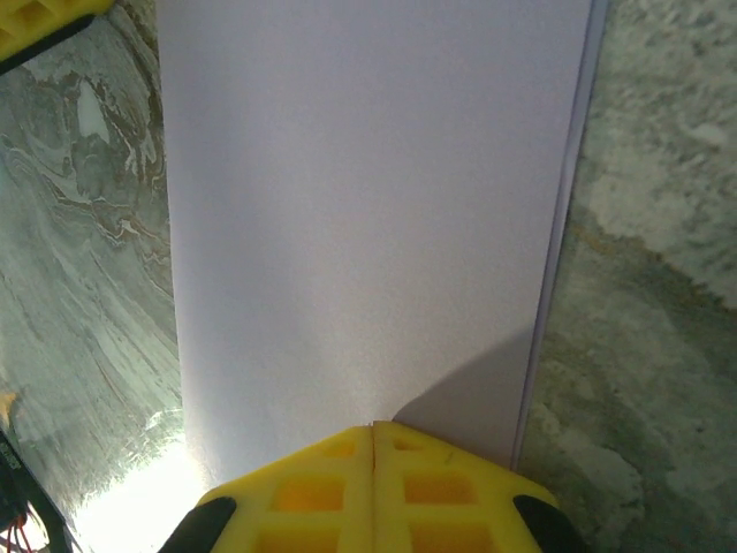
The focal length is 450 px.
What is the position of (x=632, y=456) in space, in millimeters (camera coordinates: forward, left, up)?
(63, -37, -25)

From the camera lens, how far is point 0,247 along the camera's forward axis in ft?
0.831

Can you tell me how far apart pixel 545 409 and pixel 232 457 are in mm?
105

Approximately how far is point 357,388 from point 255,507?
37 mm

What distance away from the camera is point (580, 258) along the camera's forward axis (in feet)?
0.200

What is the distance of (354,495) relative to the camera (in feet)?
0.211

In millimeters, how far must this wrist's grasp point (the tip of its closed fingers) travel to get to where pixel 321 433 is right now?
19

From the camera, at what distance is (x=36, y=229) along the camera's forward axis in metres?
0.205

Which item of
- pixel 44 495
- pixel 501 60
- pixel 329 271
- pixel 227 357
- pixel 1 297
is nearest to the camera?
pixel 501 60

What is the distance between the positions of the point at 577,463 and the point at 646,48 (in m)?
0.057

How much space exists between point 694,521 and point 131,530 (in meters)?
0.257

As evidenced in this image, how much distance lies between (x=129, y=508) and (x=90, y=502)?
0.072m

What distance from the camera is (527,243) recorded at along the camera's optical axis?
6.5 centimetres

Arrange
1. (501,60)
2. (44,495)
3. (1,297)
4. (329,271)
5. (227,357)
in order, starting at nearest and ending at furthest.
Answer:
1. (501,60)
2. (329,271)
3. (227,357)
4. (1,297)
5. (44,495)

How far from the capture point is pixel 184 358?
0.468 feet

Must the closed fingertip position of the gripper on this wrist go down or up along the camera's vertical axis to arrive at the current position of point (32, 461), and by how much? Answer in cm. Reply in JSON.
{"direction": "down", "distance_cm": 11.3}

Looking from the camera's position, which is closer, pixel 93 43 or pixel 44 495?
pixel 93 43

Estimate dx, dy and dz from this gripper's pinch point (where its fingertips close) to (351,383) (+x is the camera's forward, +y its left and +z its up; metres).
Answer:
(0.003, 0.005, 0.013)

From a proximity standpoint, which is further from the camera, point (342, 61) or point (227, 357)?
point (227, 357)

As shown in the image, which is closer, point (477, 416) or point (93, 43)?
point (477, 416)

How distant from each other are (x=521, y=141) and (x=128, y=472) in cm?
22.7

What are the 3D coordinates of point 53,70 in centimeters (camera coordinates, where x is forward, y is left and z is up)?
(15.1, 10.8, 7.0)

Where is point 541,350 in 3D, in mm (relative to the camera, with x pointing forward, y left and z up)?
(68, -26, -11)

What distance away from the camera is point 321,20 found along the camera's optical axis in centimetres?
7.8

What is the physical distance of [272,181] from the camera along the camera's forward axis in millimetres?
96

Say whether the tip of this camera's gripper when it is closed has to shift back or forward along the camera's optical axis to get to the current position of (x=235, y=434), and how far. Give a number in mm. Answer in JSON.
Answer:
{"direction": "forward", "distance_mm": 41}

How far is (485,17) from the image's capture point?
0.199 ft
